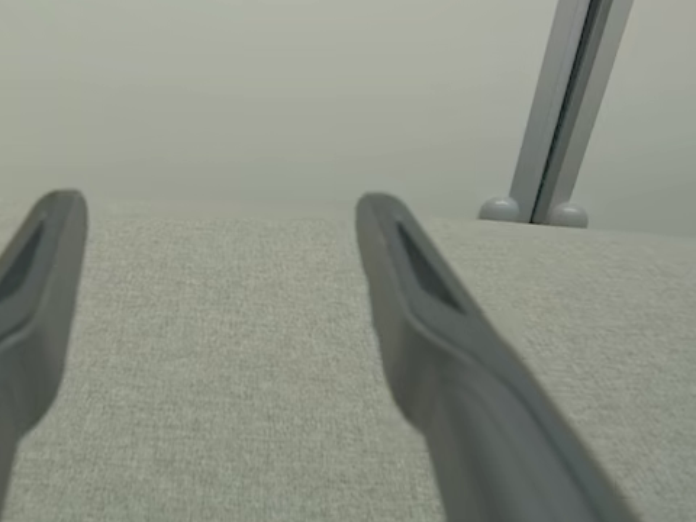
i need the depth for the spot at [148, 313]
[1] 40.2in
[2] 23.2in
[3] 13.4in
3
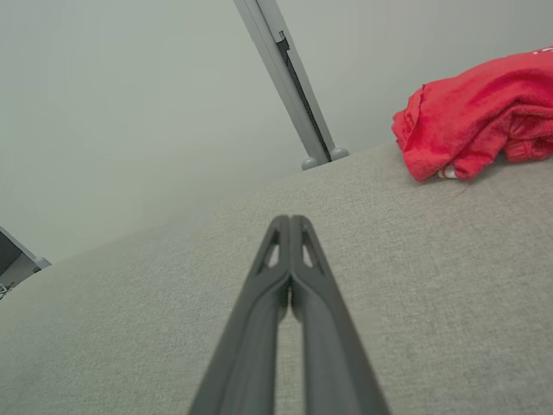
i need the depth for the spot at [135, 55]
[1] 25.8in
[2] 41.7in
1
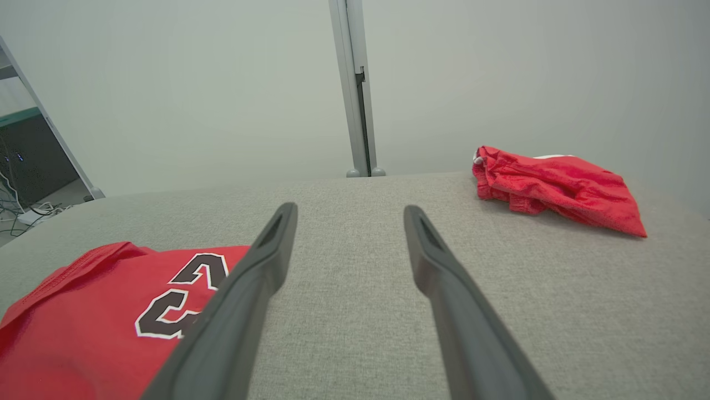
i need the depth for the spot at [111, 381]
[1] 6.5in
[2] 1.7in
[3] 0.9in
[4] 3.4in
1
